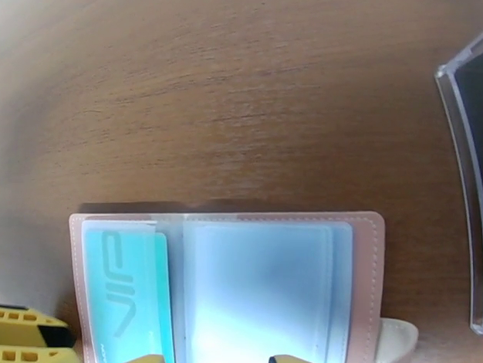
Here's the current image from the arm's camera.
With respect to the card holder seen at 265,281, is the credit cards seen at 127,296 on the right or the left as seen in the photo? left
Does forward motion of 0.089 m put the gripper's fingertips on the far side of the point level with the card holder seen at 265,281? Yes.
